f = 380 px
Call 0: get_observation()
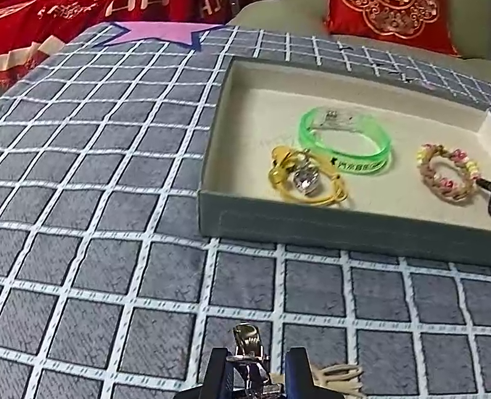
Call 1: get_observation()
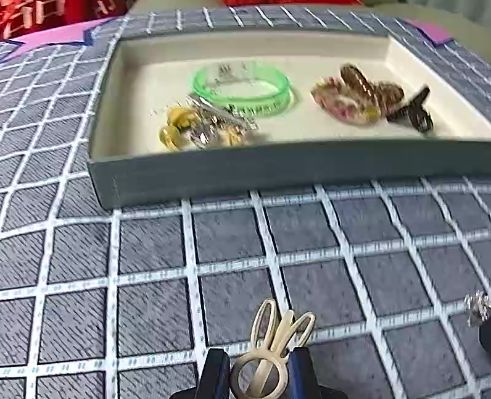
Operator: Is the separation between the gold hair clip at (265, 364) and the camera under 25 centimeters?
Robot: Yes.
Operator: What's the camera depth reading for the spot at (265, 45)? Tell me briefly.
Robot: Close to 37.1 centimeters.
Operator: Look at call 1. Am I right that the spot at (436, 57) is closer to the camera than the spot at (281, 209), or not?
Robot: No.
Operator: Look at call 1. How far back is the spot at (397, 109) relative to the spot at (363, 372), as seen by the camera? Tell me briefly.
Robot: Looks like 14.3 centimeters.
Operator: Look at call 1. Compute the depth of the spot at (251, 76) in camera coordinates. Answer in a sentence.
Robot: The spot at (251, 76) sits about 32.1 centimeters away.
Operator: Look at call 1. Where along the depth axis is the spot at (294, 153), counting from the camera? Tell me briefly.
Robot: Roughly 20.7 centimeters from the viewpoint.
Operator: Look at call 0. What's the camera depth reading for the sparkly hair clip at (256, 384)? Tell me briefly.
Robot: Somewhere near 11.6 centimeters.
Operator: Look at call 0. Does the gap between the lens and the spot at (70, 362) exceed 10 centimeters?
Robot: Yes.
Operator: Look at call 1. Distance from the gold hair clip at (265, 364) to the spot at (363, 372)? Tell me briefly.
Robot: 5.4 centimeters or so.
